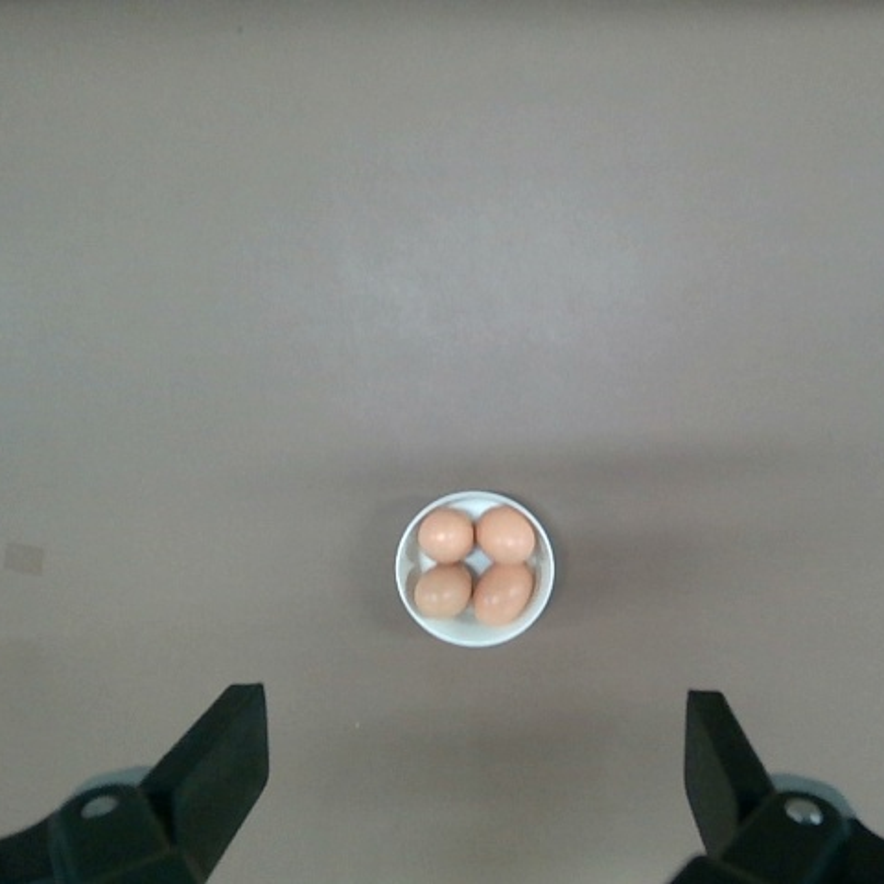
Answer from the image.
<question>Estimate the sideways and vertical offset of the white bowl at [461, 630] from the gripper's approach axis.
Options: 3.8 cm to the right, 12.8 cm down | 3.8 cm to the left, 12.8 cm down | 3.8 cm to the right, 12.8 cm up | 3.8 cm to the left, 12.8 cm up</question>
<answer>3.8 cm to the left, 12.8 cm down</answer>
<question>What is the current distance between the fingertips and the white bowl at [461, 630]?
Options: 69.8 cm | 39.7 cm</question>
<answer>39.7 cm</answer>
